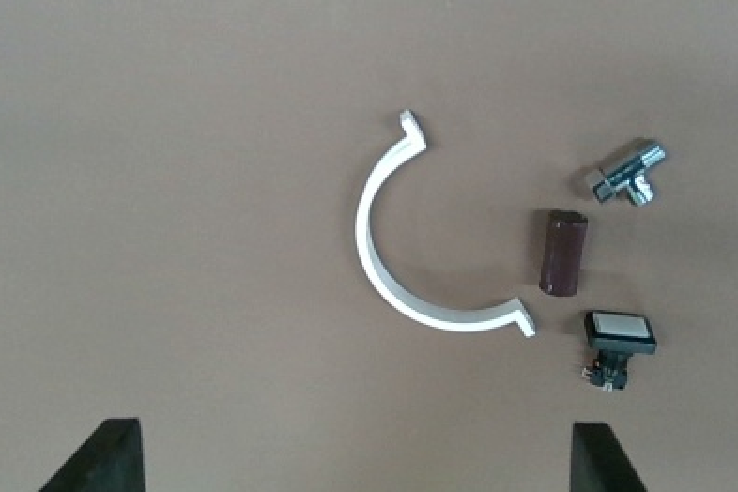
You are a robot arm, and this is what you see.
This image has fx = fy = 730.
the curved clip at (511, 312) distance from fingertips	0.422 m
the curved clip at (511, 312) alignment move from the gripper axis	right: 0.096 m / down: 0.071 m
